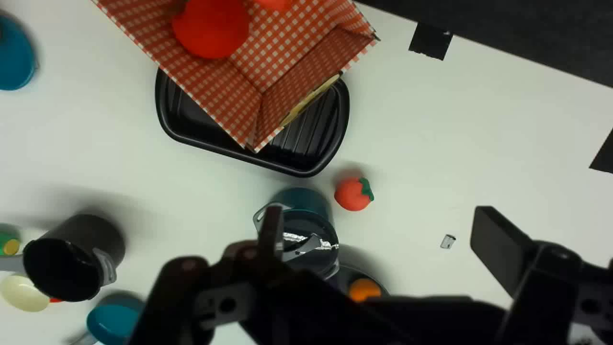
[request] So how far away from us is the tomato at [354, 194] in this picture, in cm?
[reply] Around 50.6 centimetres.
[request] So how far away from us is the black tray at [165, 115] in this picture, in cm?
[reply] Around 48.0 centimetres.
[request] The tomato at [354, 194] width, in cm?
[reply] Approximately 5.4 centimetres.
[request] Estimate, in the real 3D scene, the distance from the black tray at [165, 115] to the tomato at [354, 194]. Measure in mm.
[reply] Looks like 284 millimetres.
